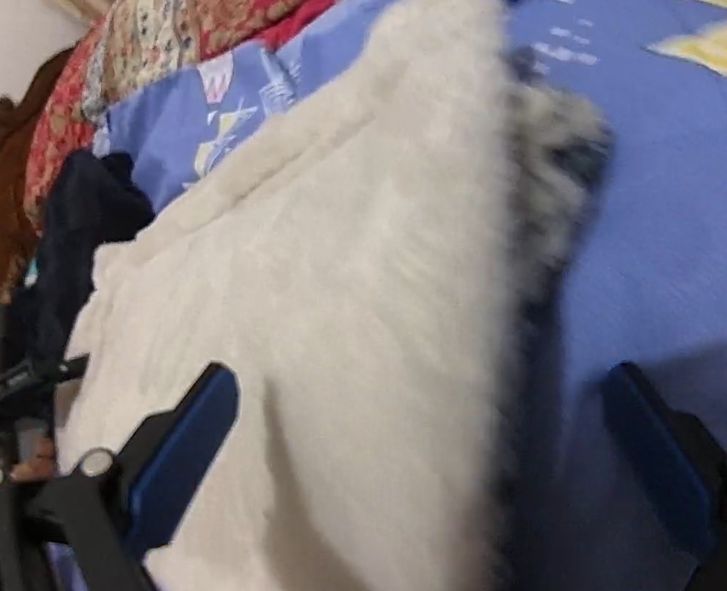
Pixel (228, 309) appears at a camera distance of 0.18 m.
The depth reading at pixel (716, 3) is 0.10 m.
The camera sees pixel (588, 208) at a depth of 0.12 m.
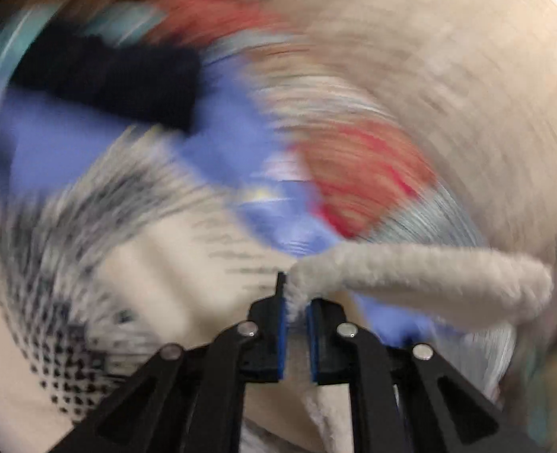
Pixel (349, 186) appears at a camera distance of 0.49 m.
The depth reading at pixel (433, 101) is 0.86 m.
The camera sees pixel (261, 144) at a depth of 0.49 m.
